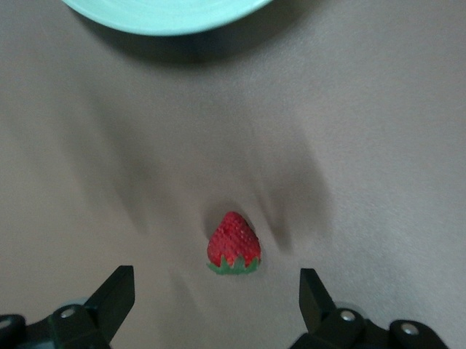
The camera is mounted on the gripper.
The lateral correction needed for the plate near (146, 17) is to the left.
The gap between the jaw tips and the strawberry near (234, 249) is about 0.024 m.
